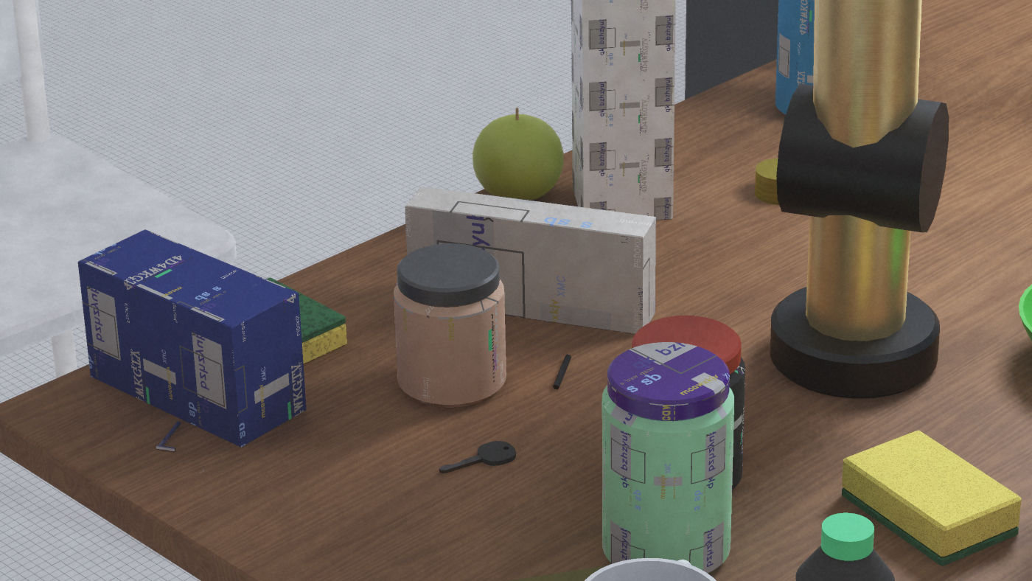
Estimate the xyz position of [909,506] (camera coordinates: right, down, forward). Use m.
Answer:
(0.254, 0.140, 1.650)

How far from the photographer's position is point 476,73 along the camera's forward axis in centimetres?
443.2

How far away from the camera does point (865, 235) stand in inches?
70.38

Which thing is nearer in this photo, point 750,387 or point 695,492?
point 695,492

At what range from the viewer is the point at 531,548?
1.665 meters

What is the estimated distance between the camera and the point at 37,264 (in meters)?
2.832

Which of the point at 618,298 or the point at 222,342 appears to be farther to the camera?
the point at 618,298

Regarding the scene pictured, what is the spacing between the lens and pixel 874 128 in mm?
1745

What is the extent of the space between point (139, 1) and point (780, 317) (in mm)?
3083

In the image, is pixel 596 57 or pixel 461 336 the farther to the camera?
pixel 596 57

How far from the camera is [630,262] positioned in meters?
1.886

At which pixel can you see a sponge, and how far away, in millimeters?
(931, 497), 1656 millimeters

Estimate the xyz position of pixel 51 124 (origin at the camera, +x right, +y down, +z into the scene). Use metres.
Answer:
(-0.778, -0.278, 4.276)

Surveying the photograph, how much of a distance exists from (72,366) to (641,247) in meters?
1.547

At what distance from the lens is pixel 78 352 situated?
359.0cm

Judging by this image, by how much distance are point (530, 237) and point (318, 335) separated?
174 millimetres

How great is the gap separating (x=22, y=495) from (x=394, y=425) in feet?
5.144

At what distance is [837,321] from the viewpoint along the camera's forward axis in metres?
1.826

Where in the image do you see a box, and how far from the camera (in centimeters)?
(194, 336), 176.7 centimeters
